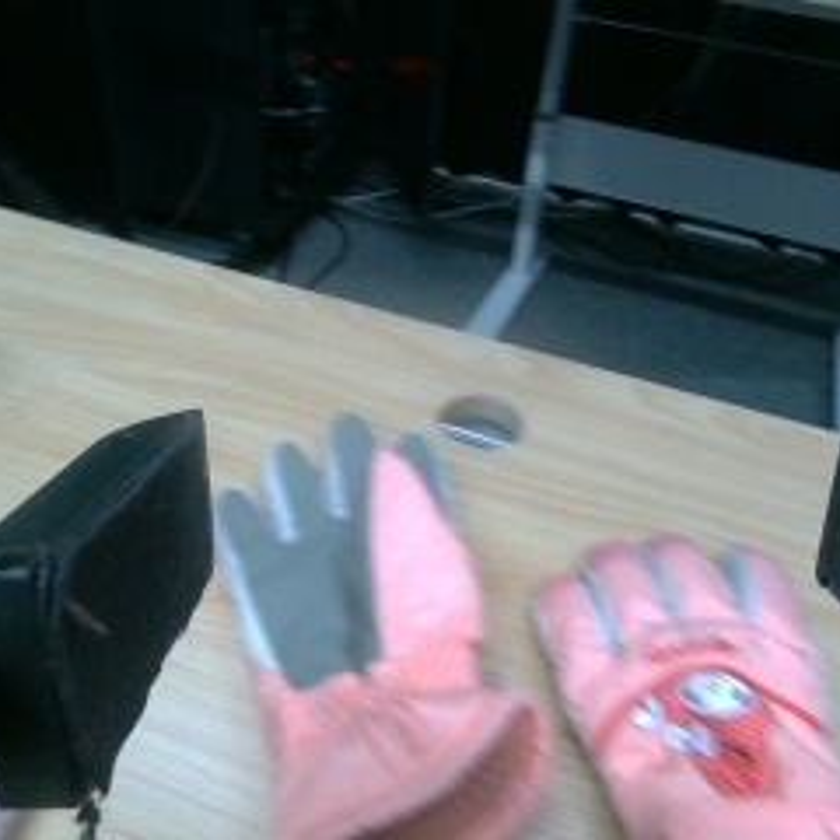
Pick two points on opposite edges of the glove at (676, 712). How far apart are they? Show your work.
True span ≈ 9.0 cm
Opposite edges: (590, 744), (813, 663)
Span in pixels = √((813 - 590)² + (744 - 663)²) = 237 px
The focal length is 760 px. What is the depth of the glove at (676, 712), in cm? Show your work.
Depth = focal length × true span / span in pixels = 760 × 9.0 / 237 = 28.9 cm
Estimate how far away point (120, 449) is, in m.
0.083
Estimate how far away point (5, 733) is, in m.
0.064
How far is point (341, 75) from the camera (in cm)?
182.3
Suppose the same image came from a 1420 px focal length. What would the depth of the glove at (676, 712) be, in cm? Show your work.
Depth = focal length × true span / span in pixels = 1420 × 9.0 / 237 = 53.9 cm
